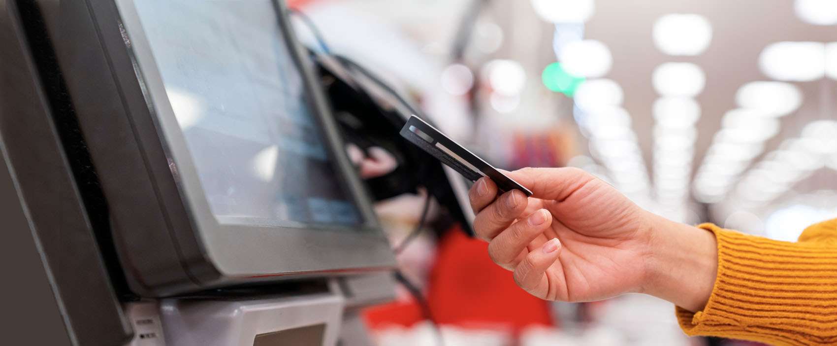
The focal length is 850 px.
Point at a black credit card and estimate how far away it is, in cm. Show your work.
Location: (455, 154)
Edge pixels: (405, 125), (531, 194)
Size in pixels = √((531 - 405)² + (194 - 125)²) = 144 px
True size ≈ 8.0 cm
Depth = focal length × true size / size in pixels = 850 × 8.0 / 144 = 47.2 cm
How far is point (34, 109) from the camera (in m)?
0.462
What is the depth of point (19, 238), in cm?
45.5
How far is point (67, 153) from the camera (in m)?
0.464
